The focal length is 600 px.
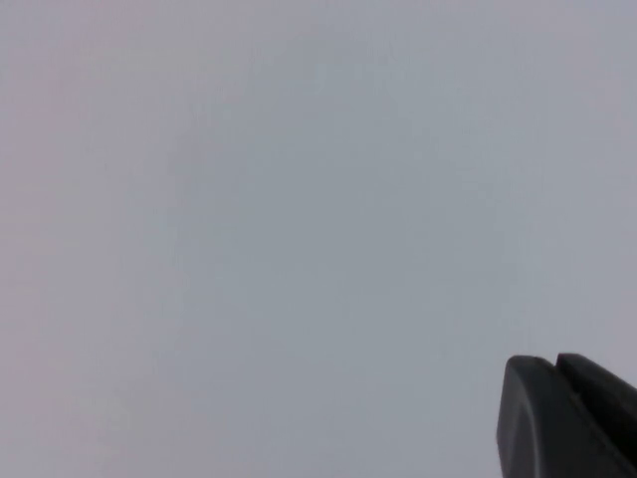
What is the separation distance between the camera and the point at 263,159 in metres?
0.393

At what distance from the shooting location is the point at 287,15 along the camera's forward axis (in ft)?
1.286

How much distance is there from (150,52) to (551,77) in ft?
0.849

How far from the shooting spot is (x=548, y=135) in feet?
1.272

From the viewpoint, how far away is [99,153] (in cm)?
39.7

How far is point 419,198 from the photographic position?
1.281 feet

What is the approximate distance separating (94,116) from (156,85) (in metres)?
0.046

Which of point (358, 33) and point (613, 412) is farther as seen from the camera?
point (358, 33)

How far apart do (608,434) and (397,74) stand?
0.333m

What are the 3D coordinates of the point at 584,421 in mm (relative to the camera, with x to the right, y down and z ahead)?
(38, 25, 85)

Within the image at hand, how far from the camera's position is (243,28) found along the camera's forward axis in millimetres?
393

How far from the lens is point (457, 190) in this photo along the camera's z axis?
390 mm

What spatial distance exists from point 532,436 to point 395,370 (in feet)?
1.008

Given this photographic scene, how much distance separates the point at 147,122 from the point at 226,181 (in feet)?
0.210

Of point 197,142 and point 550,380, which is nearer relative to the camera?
point 550,380

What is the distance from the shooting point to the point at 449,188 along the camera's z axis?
15.35 inches

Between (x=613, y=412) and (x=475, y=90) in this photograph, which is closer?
(x=613, y=412)

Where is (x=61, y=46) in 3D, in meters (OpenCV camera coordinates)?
(-0.165, -0.131, 0.396)

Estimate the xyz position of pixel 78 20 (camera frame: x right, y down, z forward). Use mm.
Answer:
(-154, -148, 395)

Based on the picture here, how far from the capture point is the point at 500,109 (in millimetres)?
387

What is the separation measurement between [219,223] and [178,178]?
1.56 inches
